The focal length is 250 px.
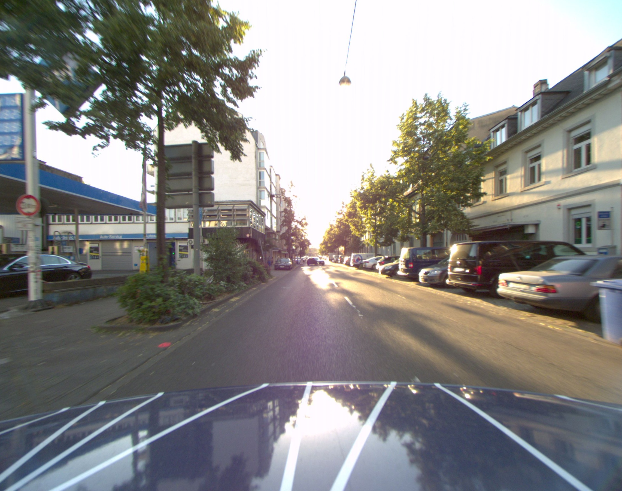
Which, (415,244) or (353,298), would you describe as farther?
(415,244)

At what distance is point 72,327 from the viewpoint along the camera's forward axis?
5.60 m

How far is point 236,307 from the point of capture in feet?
27.1

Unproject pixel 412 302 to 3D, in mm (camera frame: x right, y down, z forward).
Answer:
(3528, 2003, 8525)

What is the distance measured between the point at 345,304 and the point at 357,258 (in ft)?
75.6

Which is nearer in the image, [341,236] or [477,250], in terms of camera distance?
[477,250]

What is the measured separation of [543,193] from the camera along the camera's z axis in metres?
13.3

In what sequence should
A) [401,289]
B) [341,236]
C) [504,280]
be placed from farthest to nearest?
[341,236]
[401,289]
[504,280]

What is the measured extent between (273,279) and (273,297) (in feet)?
25.1

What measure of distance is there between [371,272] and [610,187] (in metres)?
16.0

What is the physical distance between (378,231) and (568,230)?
1867cm

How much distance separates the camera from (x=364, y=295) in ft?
33.3

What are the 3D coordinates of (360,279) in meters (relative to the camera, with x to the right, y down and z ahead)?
(3.39, 2.39, 17.11)

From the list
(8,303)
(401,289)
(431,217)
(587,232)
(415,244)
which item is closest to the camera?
(8,303)

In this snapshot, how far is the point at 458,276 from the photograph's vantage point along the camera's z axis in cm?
903

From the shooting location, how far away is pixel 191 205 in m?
8.24

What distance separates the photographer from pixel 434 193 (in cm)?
1599

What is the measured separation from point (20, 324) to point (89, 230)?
85.3 ft

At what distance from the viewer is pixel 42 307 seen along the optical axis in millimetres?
6846

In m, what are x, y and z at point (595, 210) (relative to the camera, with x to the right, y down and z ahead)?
(12.31, -1.50, 10.89)

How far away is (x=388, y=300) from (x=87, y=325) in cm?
870

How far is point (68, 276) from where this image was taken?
982 centimetres

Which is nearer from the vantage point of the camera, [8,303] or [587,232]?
[8,303]
